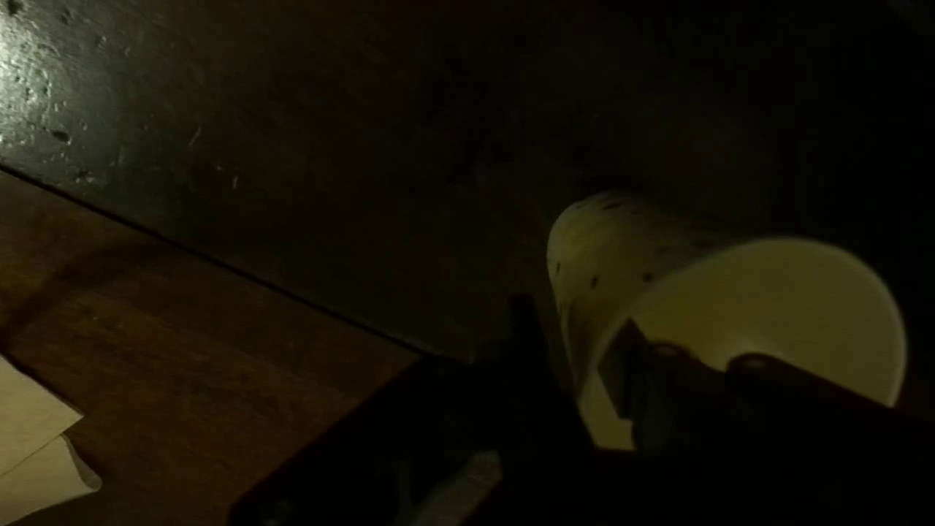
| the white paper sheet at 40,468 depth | 26.7 centimetres. |
